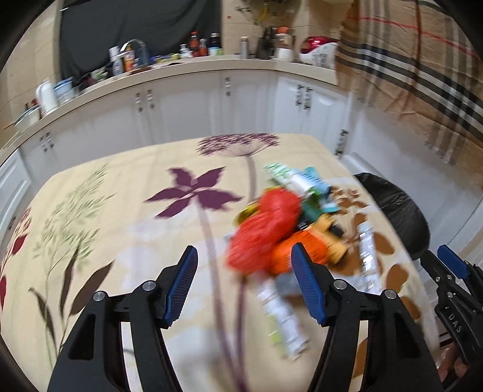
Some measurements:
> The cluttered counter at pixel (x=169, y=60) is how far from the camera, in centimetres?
105.5 cm
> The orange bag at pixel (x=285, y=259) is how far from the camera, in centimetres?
15.1 cm
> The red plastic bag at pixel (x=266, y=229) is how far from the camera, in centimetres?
15.4 cm
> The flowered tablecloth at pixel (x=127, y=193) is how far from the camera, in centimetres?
25.5 cm
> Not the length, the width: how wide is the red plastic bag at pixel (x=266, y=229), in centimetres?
3.7 cm
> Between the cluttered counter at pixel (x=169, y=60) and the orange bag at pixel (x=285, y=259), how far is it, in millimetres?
1605 mm
